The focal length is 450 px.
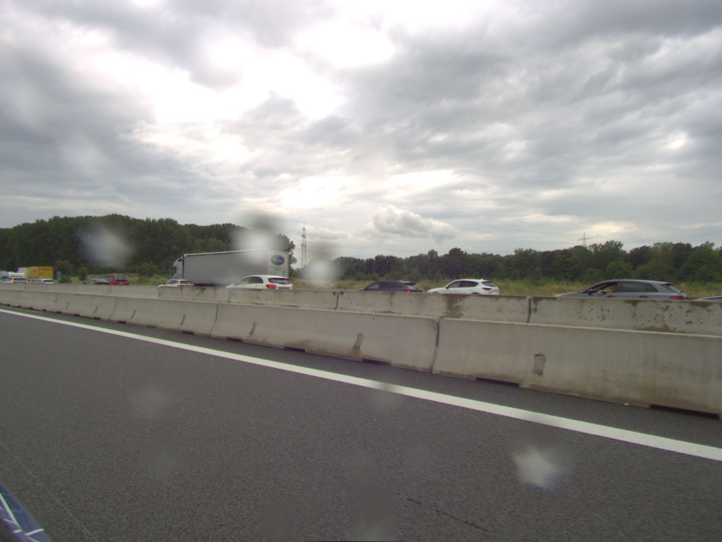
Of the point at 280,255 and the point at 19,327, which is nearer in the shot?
the point at 19,327

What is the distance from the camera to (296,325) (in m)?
8.70

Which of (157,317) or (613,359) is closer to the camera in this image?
(613,359)

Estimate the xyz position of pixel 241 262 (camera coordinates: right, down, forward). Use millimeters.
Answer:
(-10766, -725, 40340)

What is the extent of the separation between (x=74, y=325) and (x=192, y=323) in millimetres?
5299

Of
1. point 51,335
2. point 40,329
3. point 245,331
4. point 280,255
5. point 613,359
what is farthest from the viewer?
point 280,255

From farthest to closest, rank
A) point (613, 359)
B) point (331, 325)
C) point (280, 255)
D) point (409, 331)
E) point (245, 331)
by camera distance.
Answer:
point (280, 255) → point (245, 331) → point (331, 325) → point (409, 331) → point (613, 359)

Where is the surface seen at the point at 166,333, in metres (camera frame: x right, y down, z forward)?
(-5.10, 1.58, 11.73)

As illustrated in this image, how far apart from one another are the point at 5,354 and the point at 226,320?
424 cm

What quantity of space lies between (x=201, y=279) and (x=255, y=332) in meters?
37.3

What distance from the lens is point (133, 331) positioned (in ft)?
40.1

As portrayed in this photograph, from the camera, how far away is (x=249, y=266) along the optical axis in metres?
39.7

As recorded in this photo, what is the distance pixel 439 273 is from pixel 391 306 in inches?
2487

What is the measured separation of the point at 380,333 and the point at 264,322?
10.1 feet

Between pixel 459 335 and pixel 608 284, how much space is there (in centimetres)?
3780

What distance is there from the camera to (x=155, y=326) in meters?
12.4

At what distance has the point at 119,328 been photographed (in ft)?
43.3

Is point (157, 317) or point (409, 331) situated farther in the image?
point (157, 317)

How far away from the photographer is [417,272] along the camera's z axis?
78073 millimetres

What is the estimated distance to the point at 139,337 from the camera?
36.6 feet

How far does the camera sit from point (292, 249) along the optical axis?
3906cm

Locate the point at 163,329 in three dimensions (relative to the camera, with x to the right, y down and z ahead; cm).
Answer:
(-531, 151, 1201)

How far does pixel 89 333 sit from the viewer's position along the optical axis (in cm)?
1204
